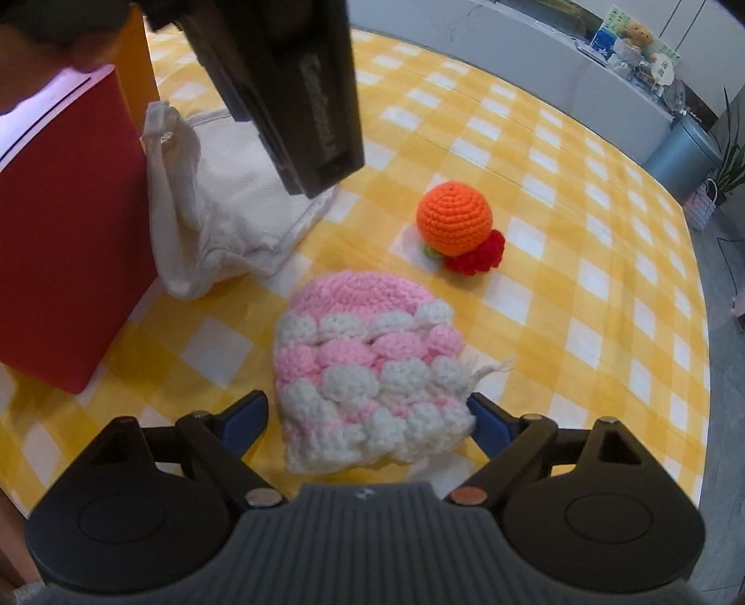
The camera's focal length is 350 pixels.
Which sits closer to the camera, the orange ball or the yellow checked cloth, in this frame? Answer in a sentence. Of the two, the orange ball and the yellow checked cloth, the one nearest the camera is the orange ball.
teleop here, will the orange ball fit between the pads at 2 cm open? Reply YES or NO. NO
